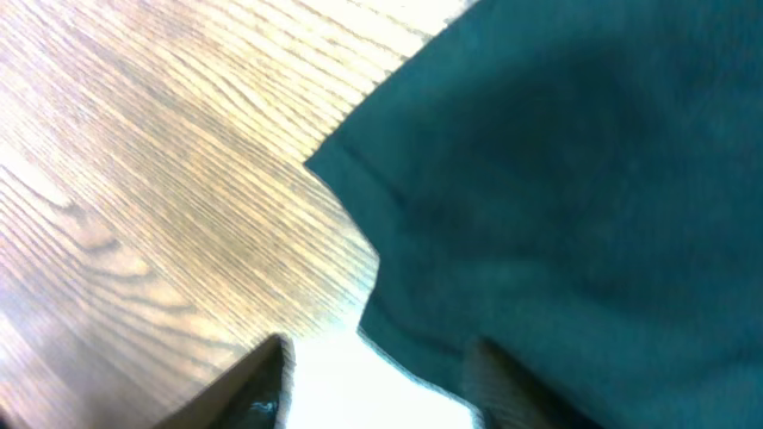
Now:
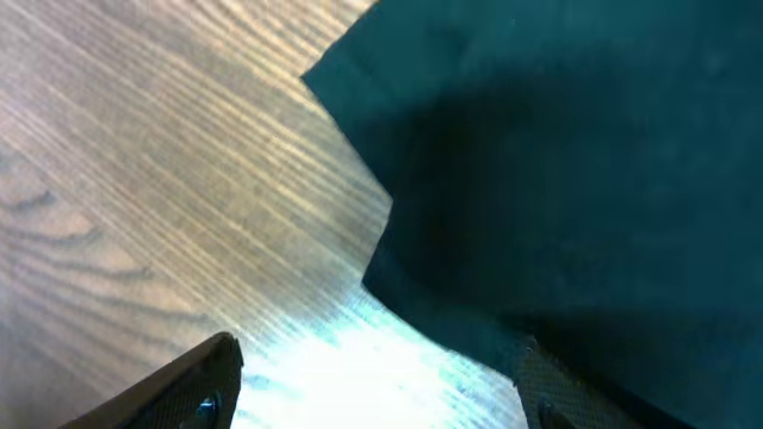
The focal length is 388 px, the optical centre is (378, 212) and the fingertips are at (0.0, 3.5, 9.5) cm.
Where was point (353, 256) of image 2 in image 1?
[353, 304]
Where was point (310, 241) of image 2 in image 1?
[318, 290]
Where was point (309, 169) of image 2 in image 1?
[316, 231]
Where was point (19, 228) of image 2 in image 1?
[94, 266]
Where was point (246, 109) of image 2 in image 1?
[264, 179]
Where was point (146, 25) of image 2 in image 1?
[184, 109]
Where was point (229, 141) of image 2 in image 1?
[252, 205]
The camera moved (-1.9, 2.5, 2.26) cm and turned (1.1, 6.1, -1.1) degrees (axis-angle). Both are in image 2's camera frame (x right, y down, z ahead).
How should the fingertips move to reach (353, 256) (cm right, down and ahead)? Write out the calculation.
Match in image 1: (353, 304)
Lens distortion: small
Corrected for the turn = (353, 304) rotated by (-1.1, -6.1, 1.1) degrees = (309, 312)
Parallax in y = 312 - 256 = 56 px
Pixels from centre = 312 - 212 = 100 px
Depth = (focal length * move down - pixels from centre * move ahead) / parallax = (388 * 2.5 - 100 * 2.26) / 56 = (970 - 226) / 56 = 744 / 56 = 13.3 cm
Right of the camera = (x - centre x) * depth / focal length = (353 - 378) * 13.3 / 388 = -0.9 cm
Down from the camera = (y - centre y) * depth / focal length = (256 - 212) * 13.3 / 388 = 1.5 cm
From the fingertips = (right, down, depth) - fingertips = (-0.9, 1.5, 13.3) - (0.0, 3.5, 9.5) = (-0.9, -2.0, 3.8) cm
If I closed now, would that point be between the fingertips? no
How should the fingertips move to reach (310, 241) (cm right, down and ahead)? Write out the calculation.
Match in image 1: (318, 290)
Lens distortion: small
Corrected for the turn = (318, 290) rotated by (-1.1, -6.1, 1.1) degrees = (273, 298)
Parallax in y = 298 - 241 = 57 px
Pixels from centre = 298 - 212 = 86 px
Depth = (focal length * move down - pixels from centre * move ahead) / parallax = (388 * 2.5 - 86 * 2.26) / 57 = (970 - 194.36) / 57 = 775.64 / 57 = 13.6 cm
Right of the camera = (x - centre x) * depth / focal length = (310 - 378) * 13.6 / 388 = -2.4 cm
Down from the camera = (y - centre y) * depth / focal length = (241 - 212) * 13.6 / 388 = 1.0 cm
From the fingertips = (right, down, depth) - fingertips = (-2.4, 1.0, 13.6) - (0.0, 3.5, 9.5) = (-2.4, -2.5, 4.1) cm
If I closed now, would that point be between the fingertips? no
